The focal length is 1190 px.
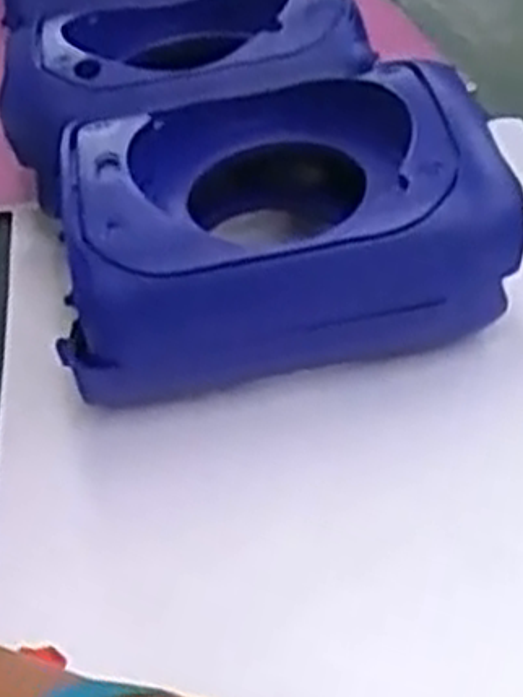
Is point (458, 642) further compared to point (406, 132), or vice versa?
point (406, 132)

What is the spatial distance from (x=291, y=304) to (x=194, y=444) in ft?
0.297

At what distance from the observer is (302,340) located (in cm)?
59.5

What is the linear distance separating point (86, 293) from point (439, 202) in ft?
0.574

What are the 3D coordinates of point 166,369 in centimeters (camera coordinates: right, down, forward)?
(-4.7, 1.1, 59.3)

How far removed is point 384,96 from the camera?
2.106 feet

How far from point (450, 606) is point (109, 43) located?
1.347 ft

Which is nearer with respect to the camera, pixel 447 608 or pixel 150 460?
pixel 447 608

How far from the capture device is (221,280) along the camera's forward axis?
57.1cm

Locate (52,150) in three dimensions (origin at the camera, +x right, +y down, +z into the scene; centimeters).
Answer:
(-11.6, -11.0, 67.2)

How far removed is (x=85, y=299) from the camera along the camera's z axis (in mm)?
582

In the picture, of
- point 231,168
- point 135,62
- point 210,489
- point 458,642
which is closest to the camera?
point 458,642

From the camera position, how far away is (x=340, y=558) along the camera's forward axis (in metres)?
0.576

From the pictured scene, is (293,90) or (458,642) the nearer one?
(458,642)

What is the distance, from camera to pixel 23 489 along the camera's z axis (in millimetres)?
606

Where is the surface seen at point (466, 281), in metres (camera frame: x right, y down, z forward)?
(0.100, -0.032, 0.577)

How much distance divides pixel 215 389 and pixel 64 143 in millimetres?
159

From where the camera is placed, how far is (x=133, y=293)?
565 mm

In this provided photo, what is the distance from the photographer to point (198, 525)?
1.946 feet

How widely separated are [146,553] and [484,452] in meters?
0.175

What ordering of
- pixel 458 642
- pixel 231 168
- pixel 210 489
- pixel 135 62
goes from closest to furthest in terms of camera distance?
pixel 458 642 < pixel 210 489 < pixel 231 168 < pixel 135 62

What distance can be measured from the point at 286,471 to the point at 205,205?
0.155m

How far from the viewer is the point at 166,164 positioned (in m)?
0.648
